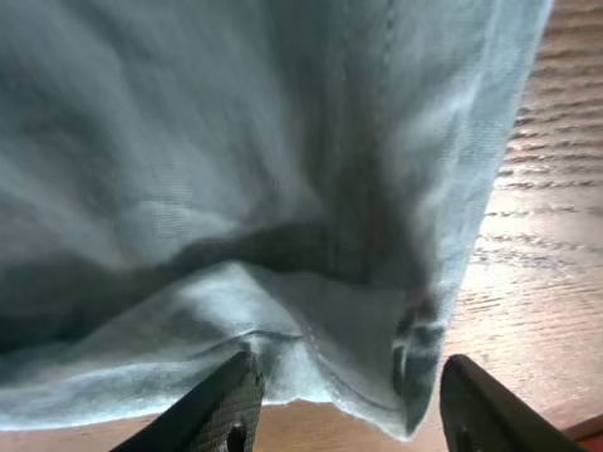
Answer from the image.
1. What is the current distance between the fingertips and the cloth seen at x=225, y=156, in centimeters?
Approximately 5.7cm.
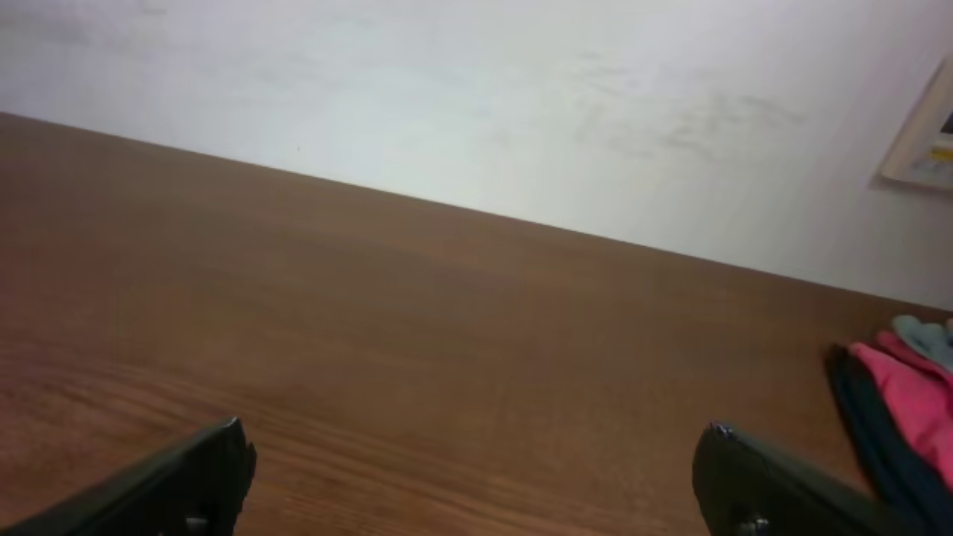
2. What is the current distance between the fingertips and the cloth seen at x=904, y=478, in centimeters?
Approximately 38.1cm.
